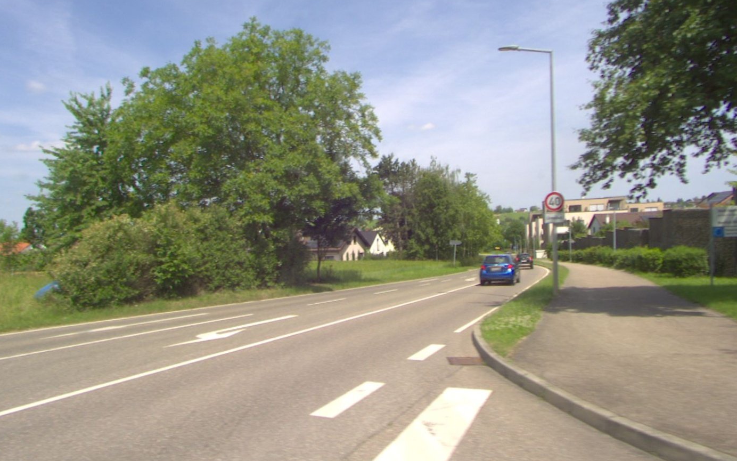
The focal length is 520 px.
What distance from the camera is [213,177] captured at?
2122 centimetres

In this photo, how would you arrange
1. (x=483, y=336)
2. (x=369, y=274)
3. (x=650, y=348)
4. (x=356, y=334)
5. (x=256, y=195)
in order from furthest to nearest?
1. (x=369, y=274)
2. (x=256, y=195)
3. (x=356, y=334)
4. (x=483, y=336)
5. (x=650, y=348)

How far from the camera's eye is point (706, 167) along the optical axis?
15.6m

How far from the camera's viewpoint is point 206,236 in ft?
61.7

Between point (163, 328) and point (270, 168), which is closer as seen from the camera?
point (163, 328)

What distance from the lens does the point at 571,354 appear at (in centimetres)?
717

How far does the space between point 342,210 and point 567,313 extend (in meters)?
15.6

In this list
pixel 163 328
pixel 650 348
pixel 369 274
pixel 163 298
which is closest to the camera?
pixel 650 348

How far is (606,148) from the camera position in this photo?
488 inches

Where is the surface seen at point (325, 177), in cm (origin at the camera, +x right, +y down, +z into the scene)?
(-182, -208, 2171)

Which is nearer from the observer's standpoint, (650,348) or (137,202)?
(650,348)

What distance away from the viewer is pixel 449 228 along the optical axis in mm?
70984

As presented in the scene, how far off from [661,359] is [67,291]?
44.7 feet

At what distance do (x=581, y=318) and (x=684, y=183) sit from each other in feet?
12.4

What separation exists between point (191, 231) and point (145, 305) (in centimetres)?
390

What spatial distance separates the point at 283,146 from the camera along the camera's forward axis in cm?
2218

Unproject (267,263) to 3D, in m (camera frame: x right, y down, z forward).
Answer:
(-4.23, 1.30, 21.52)

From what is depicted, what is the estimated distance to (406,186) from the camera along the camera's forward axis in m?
73.0

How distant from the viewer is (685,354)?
6819 millimetres

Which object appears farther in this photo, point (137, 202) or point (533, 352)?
point (137, 202)

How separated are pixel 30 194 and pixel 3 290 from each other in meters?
10.5

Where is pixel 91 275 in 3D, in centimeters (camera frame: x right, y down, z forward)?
(-747, 117, 1372)

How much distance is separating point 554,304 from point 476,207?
59898 mm
